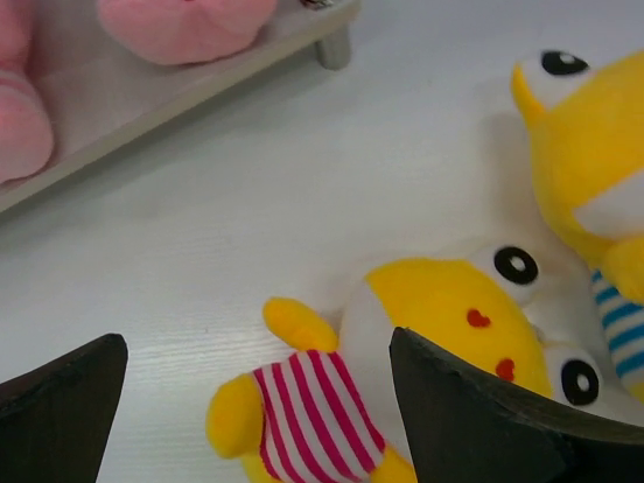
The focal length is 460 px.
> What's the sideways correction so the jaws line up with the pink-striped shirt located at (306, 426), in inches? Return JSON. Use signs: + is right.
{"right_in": 0.9}
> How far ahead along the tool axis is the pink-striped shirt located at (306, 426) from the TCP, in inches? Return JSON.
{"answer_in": 0.5}
